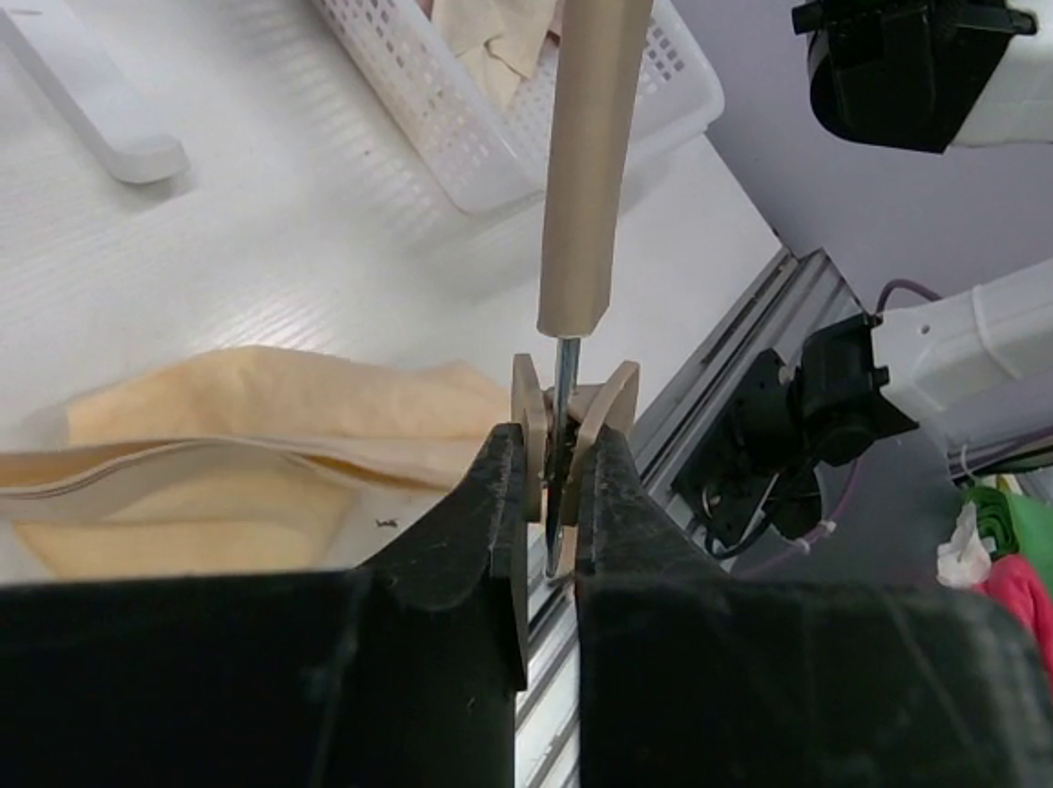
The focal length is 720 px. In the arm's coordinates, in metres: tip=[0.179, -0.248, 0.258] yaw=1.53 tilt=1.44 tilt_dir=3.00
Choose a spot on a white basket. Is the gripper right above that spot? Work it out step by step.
White basket: at (455, 134)
Where the gripper would land: (244, 612)
Error right in the image ≈ 0.043 m
Error up in the image ≈ 0.273 m
Image right, in the arm's axes = (cos(yaw), sin(yaw)) = (cos(1.53), sin(1.53)) = (0.041, 0.999)
Image up, in the arm's axes = (-sin(yaw), cos(yaw)) = (-0.999, 0.041)
Move = error right × image right + error up × image up = 0.043 × (0.041, 0.999) + 0.273 × (-0.999, 0.041) = (-0.271, 0.054) m
Goal = tip + move = (0.179, -0.248) + (-0.271, 0.054) = (-0.092, -0.194) m
Distance to move = √((-0.271)² + 0.054²) = 0.276 m
Lined up (within 0.02 m)? 0.276 ≥ 0.02, so no
